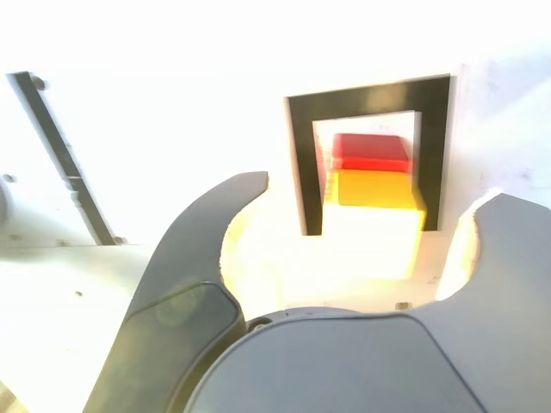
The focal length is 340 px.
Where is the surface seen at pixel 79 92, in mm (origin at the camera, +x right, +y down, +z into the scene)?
(-135, -80, 232)

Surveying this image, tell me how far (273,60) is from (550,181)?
7.32 inches

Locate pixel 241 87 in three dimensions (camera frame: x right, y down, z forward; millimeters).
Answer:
(-20, -75, 211)

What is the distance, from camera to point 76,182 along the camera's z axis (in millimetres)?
274

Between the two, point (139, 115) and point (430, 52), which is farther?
point (139, 115)

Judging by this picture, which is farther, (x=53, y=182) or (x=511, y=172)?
(x=53, y=182)

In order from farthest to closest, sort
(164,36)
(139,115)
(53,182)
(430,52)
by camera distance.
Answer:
(53,182) → (139,115) → (164,36) → (430,52)

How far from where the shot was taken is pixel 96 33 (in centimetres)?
21.0

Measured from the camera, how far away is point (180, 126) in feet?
0.761

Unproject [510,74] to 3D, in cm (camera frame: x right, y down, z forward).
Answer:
(13.0, -7.3, 18.2)

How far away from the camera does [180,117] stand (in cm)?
22.8

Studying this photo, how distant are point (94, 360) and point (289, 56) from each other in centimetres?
42.7

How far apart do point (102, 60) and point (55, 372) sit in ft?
1.425

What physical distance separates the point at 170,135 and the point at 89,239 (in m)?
0.143

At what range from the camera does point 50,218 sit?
11.86 inches

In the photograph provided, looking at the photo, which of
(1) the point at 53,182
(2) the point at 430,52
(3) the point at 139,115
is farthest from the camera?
(1) the point at 53,182

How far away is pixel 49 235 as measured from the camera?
312 mm

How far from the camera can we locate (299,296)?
0.295 metres

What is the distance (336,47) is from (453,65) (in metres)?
0.065

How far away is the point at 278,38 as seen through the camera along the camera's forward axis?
0.193 metres

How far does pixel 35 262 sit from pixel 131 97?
8.80 inches

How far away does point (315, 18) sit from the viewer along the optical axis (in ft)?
0.607
